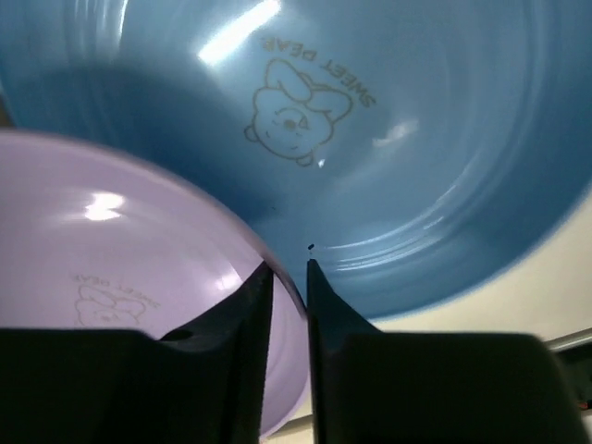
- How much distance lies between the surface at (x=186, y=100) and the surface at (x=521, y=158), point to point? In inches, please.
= 5.3
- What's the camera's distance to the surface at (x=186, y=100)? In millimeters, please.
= 136
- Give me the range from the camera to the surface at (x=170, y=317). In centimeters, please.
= 17.4
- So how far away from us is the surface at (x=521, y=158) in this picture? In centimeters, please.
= 14.5
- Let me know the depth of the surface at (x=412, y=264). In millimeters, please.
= 182
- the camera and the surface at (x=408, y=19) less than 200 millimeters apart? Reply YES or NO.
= YES
